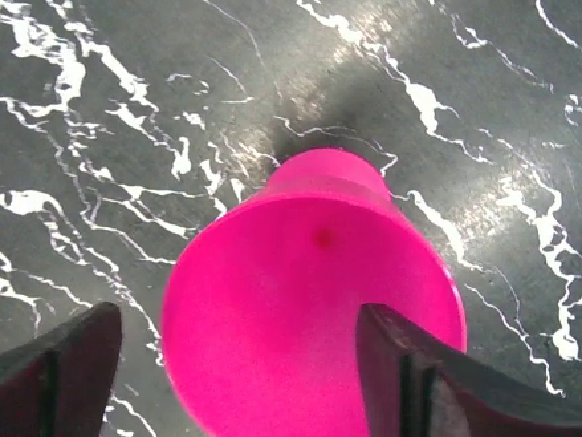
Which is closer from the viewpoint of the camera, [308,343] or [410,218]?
[308,343]

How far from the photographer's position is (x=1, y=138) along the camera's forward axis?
0.31 m

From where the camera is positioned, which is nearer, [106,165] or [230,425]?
[230,425]

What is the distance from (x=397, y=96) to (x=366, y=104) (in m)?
0.02

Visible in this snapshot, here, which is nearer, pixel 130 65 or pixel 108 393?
pixel 108 393

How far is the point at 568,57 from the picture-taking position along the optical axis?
271 millimetres

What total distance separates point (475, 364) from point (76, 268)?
28.2cm

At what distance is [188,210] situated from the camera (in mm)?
307

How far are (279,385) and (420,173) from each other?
0.16 metres

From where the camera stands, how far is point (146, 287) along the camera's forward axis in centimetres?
32.0

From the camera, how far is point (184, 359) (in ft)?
0.50

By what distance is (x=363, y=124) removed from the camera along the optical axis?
0.941ft

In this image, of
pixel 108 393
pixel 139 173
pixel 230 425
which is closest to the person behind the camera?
pixel 108 393

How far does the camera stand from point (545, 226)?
0.29 metres

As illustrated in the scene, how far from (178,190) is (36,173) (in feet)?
0.29

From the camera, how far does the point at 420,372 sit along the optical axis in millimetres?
93

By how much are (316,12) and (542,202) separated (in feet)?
0.52

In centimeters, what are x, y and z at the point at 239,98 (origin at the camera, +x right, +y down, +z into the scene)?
(-2.9, -6.5, 28.9)

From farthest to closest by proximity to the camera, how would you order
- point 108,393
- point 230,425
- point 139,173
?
point 139,173 → point 230,425 → point 108,393

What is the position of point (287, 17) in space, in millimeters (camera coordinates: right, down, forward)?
(-2, -104, 278)

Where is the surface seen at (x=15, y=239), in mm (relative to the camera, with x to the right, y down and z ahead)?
(-175, 13, 321)

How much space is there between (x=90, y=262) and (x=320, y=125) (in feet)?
0.54

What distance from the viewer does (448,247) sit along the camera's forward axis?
0.980 feet
